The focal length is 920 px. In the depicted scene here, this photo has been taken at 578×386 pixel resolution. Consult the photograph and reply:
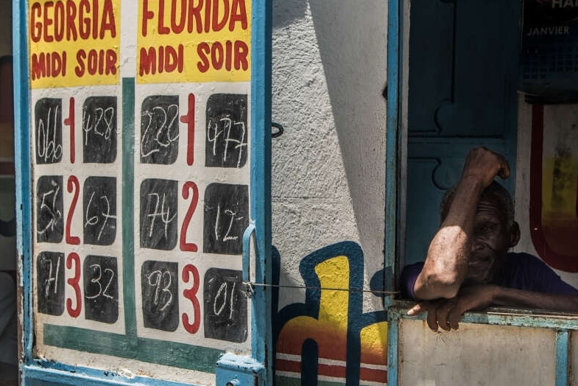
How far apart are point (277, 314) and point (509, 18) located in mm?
1705

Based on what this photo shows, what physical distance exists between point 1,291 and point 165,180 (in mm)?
2267

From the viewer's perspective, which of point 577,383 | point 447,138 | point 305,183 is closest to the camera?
point 577,383

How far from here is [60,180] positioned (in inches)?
126

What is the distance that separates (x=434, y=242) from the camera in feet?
8.51

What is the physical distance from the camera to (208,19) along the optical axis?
9.16ft

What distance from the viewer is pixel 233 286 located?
2.80 meters

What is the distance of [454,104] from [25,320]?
6.40 feet

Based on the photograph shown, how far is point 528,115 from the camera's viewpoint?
3.79m

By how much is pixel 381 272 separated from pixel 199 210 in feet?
1.93

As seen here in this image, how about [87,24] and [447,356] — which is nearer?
[447,356]

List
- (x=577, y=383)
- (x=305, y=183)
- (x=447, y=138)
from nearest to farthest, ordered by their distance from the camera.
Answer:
1. (x=577, y=383)
2. (x=305, y=183)
3. (x=447, y=138)

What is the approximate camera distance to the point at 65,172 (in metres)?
3.18

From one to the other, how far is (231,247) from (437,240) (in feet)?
2.07

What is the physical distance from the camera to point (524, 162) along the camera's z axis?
12.4 feet

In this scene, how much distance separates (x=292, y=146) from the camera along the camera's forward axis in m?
2.96

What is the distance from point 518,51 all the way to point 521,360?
1726 mm

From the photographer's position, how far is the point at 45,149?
322cm

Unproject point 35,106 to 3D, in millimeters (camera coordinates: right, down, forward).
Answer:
(-866, -295, 3242)

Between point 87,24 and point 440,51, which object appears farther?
point 440,51

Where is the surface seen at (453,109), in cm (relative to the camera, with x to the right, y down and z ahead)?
(71, -36, 396)

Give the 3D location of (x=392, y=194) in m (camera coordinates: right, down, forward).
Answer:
(0.31, 0.00, 2.70)

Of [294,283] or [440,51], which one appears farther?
[440,51]
